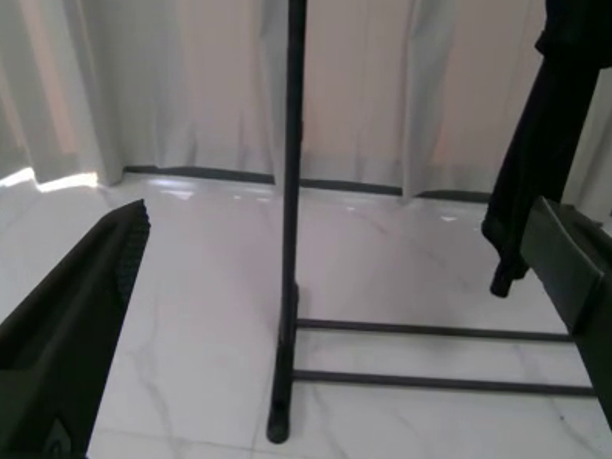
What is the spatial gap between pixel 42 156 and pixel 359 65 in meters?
1.011

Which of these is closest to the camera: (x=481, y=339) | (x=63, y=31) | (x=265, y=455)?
(x=265, y=455)

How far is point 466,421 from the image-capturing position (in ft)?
3.058

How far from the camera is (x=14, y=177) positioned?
1.572 m

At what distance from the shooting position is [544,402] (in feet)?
3.191

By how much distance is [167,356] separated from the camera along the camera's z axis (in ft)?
3.372

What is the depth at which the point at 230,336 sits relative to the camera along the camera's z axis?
1081 mm

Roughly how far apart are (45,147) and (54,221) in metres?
0.270

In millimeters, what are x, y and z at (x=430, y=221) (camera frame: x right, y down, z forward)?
(379, -25, 1509)

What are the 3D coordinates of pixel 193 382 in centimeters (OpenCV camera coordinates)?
(-22.1, 30.3, 97.6)

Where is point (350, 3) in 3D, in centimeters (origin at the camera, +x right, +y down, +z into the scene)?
(12.4, -61.8, 135.7)

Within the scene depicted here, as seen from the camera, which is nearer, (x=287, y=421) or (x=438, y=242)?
(x=287, y=421)

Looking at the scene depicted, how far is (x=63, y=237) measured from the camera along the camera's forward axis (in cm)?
134.4

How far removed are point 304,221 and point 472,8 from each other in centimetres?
74.1

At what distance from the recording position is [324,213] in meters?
1.512

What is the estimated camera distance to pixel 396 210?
60.96 inches

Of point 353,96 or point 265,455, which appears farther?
point 353,96

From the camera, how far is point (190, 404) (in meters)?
0.935

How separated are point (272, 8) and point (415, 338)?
3.062 feet

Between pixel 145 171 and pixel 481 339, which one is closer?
pixel 481 339

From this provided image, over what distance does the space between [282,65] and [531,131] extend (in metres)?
0.863

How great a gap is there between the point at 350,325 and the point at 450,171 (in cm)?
70.3

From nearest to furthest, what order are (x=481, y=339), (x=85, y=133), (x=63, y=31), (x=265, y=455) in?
1. (x=265, y=455)
2. (x=481, y=339)
3. (x=63, y=31)
4. (x=85, y=133)
